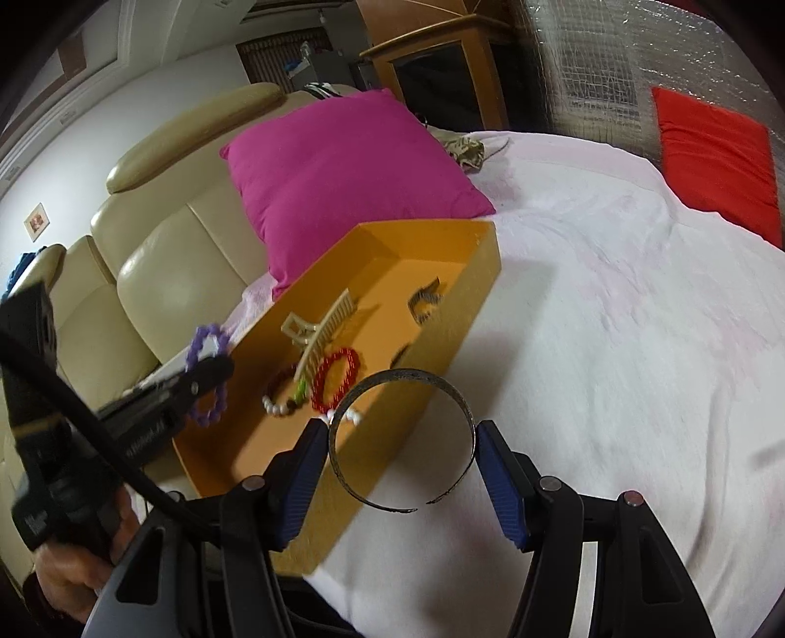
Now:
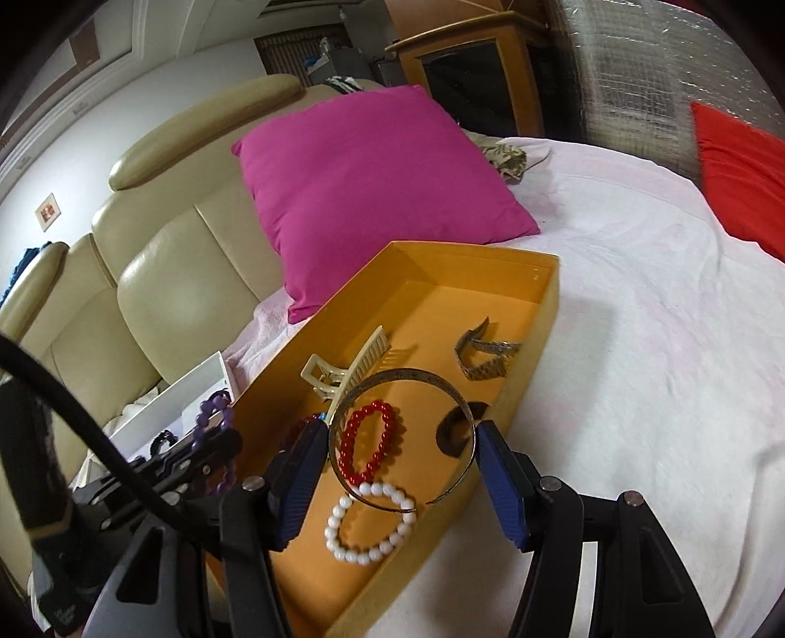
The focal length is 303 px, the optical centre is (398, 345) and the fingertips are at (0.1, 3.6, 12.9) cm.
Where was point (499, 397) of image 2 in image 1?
[439, 332]
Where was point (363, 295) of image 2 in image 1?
[334, 268]
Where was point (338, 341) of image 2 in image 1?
[313, 308]
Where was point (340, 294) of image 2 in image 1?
[313, 268]
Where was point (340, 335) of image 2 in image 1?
[315, 303]
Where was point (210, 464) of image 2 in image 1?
[198, 381]
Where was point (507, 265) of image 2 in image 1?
[454, 235]
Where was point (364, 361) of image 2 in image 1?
[334, 318]
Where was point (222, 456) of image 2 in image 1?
[212, 378]
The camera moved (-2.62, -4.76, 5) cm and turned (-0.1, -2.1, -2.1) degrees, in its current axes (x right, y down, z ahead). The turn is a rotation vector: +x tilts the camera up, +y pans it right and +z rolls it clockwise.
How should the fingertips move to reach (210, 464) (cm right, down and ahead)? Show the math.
Match in image 1: (198, 381)
Lens distortion: too large to triangulate
Depth by eye ≈ 14.1 cm
Right of the camera ≈ -10.9 cm
Down from the camera ≈ 6.9 cm
From the fingertips = (right, down, depth) - fingertips = (-10.9, 6.9, 14.1) - (0.1, 3.6, 12.9) = (-11.0, 3.3, 1.2) cm
Would closing now pinch that exact spot? no
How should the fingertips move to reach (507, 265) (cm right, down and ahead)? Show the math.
Match in image 1: (454, 235)
Lens distortion: too large to triangulate
Depth by eye ≈ 27.0 cm
Right of the camera ≈ 10.5 cm
Down from the camera ≈ -7.7 cm
From the fingertips = (right, down, depth) - fingertips = (10.5, -7.7, 27.0) - (0.1, 3.6, 12.9) = (10.4, -11.3, 14.1) cm
Would closing now pinch that exact spot? no
